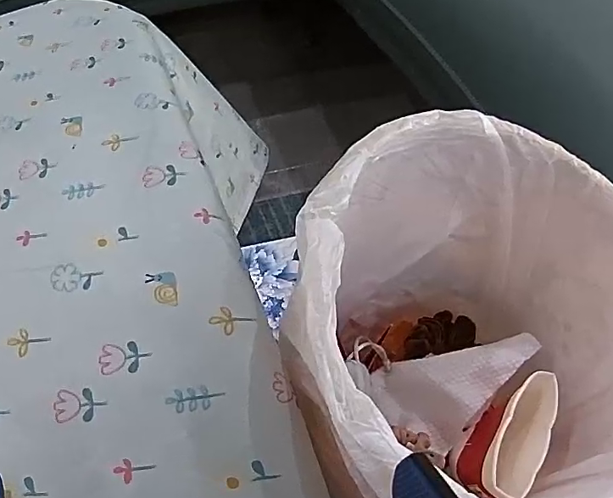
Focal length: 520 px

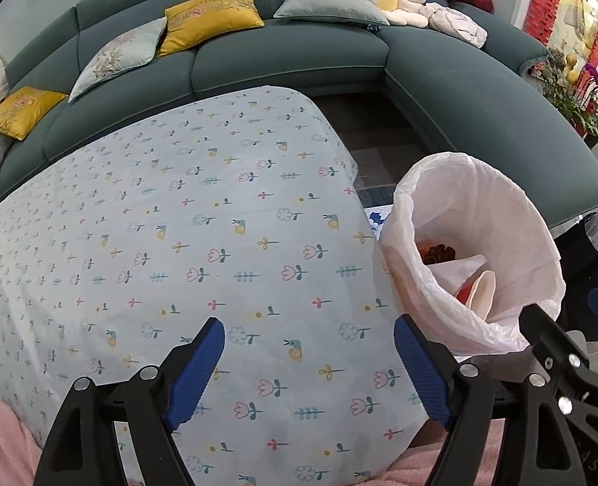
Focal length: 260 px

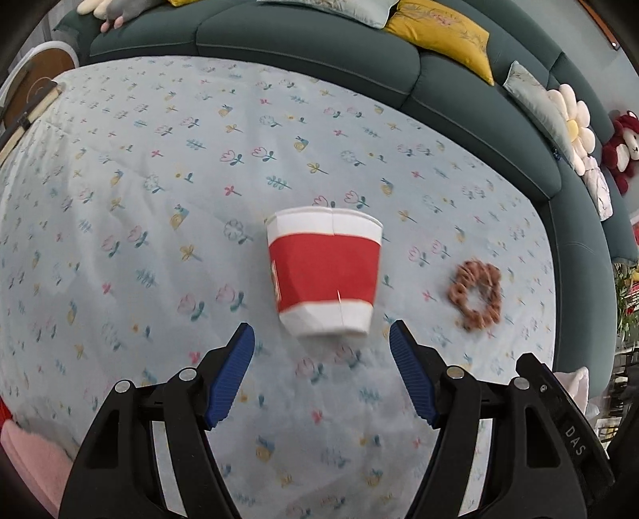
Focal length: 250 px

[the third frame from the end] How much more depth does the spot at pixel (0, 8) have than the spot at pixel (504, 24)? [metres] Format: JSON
{"result_m": 0.104}
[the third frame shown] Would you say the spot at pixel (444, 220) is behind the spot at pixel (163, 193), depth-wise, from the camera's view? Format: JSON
{"result": true}
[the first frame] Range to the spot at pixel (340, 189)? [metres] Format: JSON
{"result_m": 0.244}
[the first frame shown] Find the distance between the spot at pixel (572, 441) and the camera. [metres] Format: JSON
{"result_m": 0.327}
